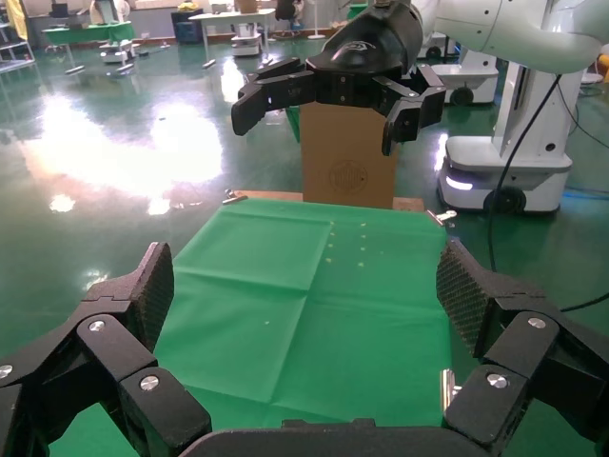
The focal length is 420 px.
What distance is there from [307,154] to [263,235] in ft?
1.901

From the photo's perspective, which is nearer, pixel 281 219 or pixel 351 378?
pixel 351 378

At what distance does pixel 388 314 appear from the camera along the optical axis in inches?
28.49

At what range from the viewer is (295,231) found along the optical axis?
914mm

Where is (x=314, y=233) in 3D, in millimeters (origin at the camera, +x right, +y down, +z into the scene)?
(20, 12, 909)

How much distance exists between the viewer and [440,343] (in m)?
0.678

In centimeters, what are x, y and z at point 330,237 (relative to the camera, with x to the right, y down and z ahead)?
(5.5, 2.0, 90.1)

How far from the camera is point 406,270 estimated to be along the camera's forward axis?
82.3cm

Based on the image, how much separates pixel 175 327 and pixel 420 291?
1.440 ft

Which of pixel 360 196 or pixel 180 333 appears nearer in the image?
pixel 180 333

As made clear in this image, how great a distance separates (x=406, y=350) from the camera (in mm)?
661

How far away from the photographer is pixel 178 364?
1.983 feet

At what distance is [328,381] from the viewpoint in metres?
0.602

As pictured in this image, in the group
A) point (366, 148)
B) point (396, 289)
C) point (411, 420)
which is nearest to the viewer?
point (411, 420)

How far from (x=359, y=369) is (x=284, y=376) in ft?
0.374

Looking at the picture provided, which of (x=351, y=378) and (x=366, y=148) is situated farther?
(x=366, y=148)

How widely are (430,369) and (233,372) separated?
29.5 cm

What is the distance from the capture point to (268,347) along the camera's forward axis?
646 millimetres

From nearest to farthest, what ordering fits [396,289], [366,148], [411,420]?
[411,420] → [396,289] → [366,148]

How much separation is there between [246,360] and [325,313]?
16.4 cm

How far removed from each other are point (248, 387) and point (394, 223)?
52.9 cm

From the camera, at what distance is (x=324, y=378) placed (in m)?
0.605

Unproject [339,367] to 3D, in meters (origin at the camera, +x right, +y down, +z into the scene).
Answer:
(0.051, 0.209, 0.623)
